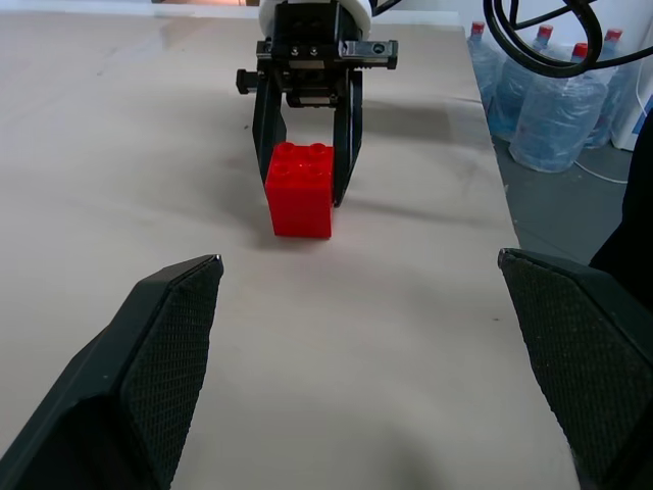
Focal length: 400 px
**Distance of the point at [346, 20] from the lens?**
218 mm

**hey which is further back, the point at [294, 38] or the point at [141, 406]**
the point at [294, 38]

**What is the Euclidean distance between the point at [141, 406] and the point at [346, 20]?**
219 mm

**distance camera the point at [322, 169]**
198 mm

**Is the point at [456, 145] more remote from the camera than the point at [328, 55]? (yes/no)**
yes

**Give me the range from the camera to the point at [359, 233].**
220 mm

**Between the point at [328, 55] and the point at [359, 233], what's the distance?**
95 mm

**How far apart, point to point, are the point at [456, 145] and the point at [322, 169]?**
149 mm

